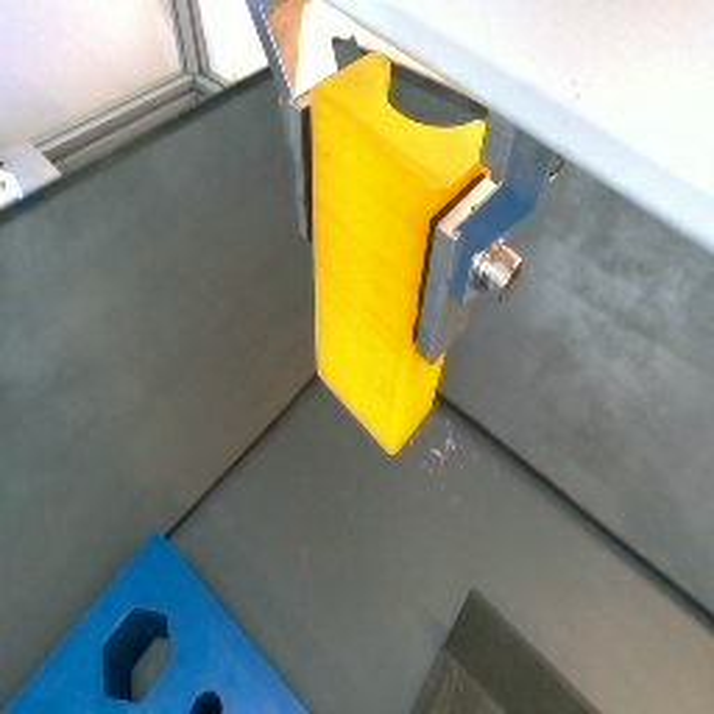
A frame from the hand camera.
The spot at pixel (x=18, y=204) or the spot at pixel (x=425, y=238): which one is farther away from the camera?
The spot at pixel (x=18, y=204)

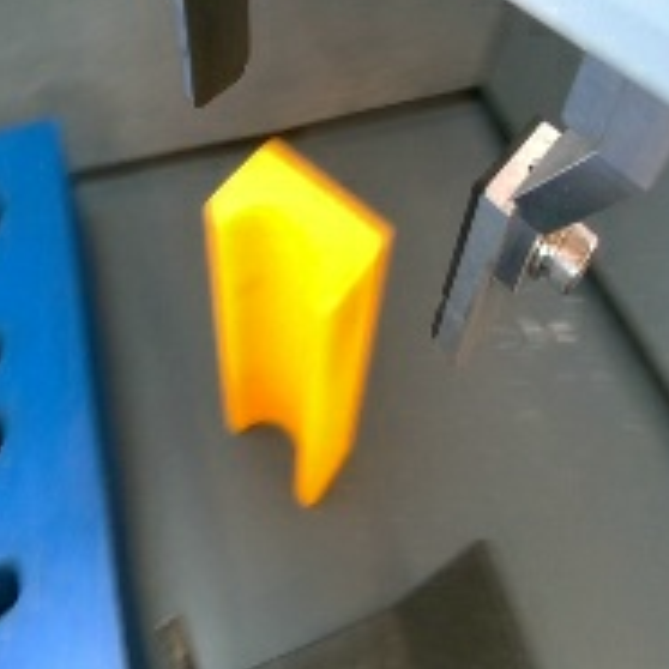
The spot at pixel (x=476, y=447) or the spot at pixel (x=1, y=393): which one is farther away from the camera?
The spot at pixel (x=476, y=447)

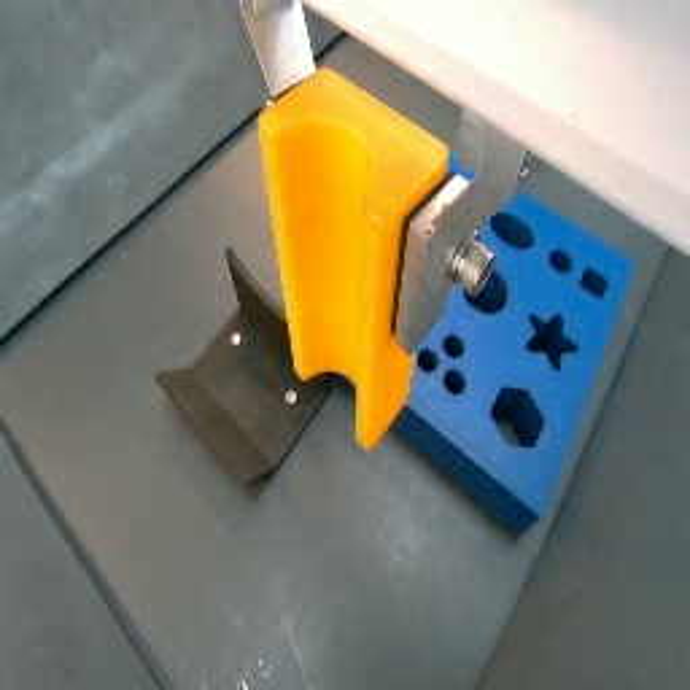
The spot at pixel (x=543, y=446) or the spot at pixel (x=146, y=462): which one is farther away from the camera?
The spot at pixel (x=146, y=462)

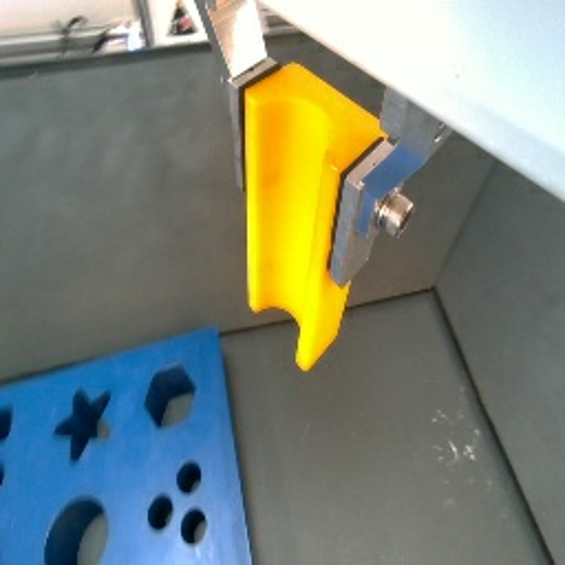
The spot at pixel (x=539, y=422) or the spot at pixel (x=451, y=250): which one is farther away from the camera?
The spot at pixel (x=451, y=250)

